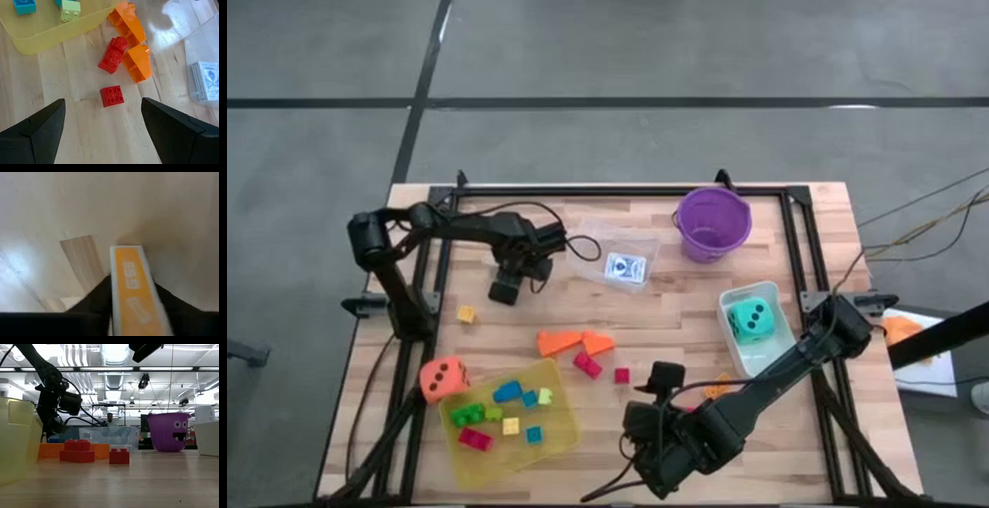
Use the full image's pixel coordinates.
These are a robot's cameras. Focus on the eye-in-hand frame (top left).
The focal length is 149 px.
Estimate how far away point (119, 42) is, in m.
0.262
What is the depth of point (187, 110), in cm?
31.7
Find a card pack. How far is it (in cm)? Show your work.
Location: (211, 79)
Opposite edges: (203, 61), (214, 100)
Span in pixels = √((214 − 203)² + (100 − 61)²) = 41 px
Physical span ≈ 9.0 cm
Distance from the camera = focal length × physical span ÷ span in pixels = 149 × 9.0 ÷ 41 = 32.7 cm
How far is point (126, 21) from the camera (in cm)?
29.1
